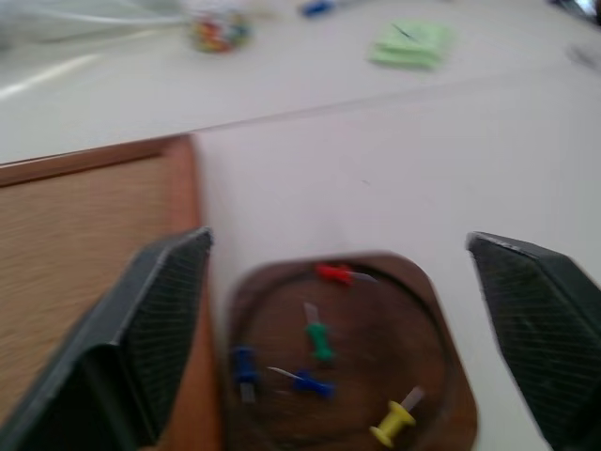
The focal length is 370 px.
Is the point at (115,214) farther from the camera than the point at (215,341), or is it the other way around?
Answer:
the point at (115,214)
is the point at (442,76) more distant from the lens than the point at (460,373)
Yes or no?
Answer:
yes
Checking: how far is the point at (261,378) from my camera right now?
Answer:
14.5 centimeters
i need the depth for the point at (216,36)
Answer:
35.4 centimeters
Does the point at (114,154) lie beyond 10 centimeters of the camera? Yes or no?
Answer:
yes
